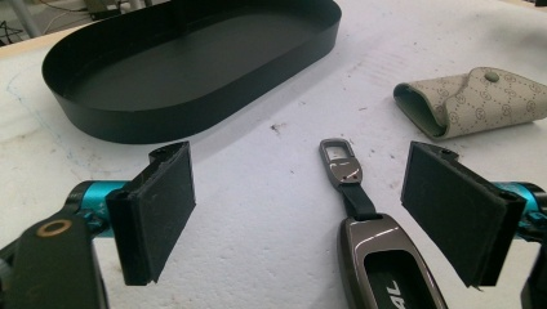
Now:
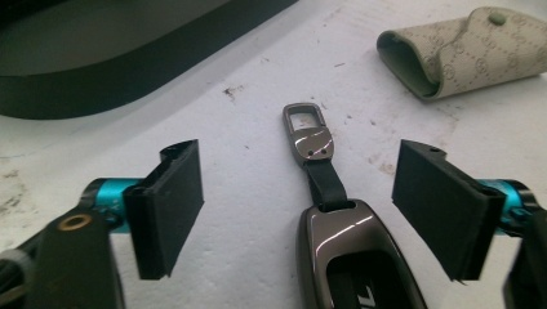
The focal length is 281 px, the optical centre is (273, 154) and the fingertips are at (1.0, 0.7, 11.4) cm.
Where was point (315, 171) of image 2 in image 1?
[349, 191]
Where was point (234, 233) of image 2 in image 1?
[286, 237]
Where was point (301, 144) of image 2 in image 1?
[336, 169]
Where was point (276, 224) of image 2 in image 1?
[319, 232]
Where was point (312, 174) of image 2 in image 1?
[347, 193]
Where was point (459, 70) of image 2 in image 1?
[462, 116]
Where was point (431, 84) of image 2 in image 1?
[439, 127]
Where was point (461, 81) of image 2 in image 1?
[464, 125]
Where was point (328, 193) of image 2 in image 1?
[361, 207]
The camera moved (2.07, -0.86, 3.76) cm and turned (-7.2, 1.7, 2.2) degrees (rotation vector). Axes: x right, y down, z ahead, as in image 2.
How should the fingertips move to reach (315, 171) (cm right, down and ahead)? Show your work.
In image 1: (349, 191)
Lens distortion: small
Without the rotation = (349, 191) rotated by (7.2, -1.7, -2.2) degrees = (340, 153)
Disparity in x = 340 - 315 = 25 px
Pixels from centre = 340 - 273 = 67 px
Depth = (focal length × move right - pixels from centre × move ahead) / disparity = (281 × 2.07 - 67 × 3.76) / 25 = (581.67 - 251.92) / 25 = 329.75 / 25 = 13.2 cm
Right of the camera = (x - centre x) × depth / focal length = (315 - 273) × 13.2 / 281 = 2.0 cm
Down from the camera = (y - centre y) × depth / focal length = (171 - 154) × 13.2 / 281 = 0.8 cm
Offset = (right, down, depth) - fingertips = (2.0, 0.8, 13.2) - (1.0, 0.7, 11.4) = (1.0, 0.1, 1.8) cm
Between the fingers? no
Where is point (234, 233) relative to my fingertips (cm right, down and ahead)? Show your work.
In image 1: (286, 237)
Lens distortion: small
Without the rotation = (286, 237) rotated by (7.2, -1.7, -2.2) degrees = (280, 199)
Disparity in x = 280 - 234 = 46 px
Pixels from centre = 280 - 273 = 7 px
Depth = (focal length × move right - pixels from centre × move ahead) / disparity = (281 × 2.07 - 7 × 3.76) / 46 = (581.67 - 26.32) / 46 = 555.35 / 46 = 12.1 cm
Right of the camera = (x - centre x) × depth / focal length = (234 - 273) × 12.1 / 281 = -1.7 cm
Down from the camera = (y - centre y) × depth / focal length = (233 - 154) × 12.1 / 281 = 3.4 cm
Offset = (right, down, depth) - fingertips = (-1.7, 3.4, 12.1) - (1.0, 0.7, 11.4) = (-2.7, 2.7, 0.7) cm
Between the fingers? no
